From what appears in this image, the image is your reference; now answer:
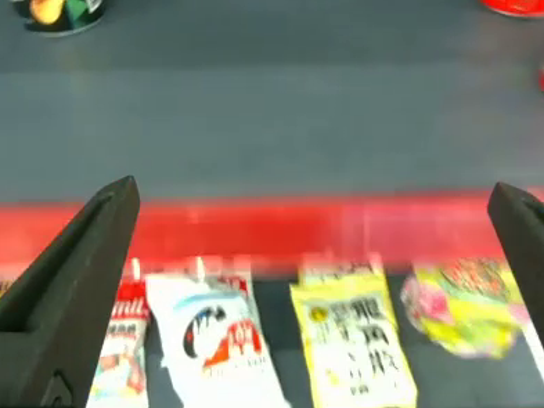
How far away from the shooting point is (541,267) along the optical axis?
3.98 inches

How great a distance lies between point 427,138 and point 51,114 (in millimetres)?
224

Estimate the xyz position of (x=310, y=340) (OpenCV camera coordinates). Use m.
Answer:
(0.049, 0.171, 0.561)

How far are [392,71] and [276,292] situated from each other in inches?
15.47

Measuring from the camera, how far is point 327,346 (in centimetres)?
55.2

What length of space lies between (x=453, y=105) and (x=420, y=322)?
0.38 meters

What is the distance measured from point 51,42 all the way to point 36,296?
315 millimetres

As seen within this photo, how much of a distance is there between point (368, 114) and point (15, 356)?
0.764 ft

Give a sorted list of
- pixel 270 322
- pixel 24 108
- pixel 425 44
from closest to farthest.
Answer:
pixel 24 108 < pixel 425 44 < pixel 270 322

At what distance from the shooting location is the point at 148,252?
241 millimetres

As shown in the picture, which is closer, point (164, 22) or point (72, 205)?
point (72, 205)

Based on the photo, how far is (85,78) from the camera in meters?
0.31

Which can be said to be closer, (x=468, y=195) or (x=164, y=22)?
(x=468, y=195)

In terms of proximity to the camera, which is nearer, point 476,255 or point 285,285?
point 476,255

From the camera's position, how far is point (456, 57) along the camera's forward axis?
1.032 feet

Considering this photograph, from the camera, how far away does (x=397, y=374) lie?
0.53 meters

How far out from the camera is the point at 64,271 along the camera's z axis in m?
0.09

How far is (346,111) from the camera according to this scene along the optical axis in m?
0.27

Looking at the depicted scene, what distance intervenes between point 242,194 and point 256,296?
1.356 ft

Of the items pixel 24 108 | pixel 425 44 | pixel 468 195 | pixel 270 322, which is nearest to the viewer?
pixel 468 195

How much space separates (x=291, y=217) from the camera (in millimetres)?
233

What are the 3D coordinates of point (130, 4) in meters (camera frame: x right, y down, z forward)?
(-0.117, -0.165, 0.385)

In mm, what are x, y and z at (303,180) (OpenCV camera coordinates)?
(17, -12, 236)
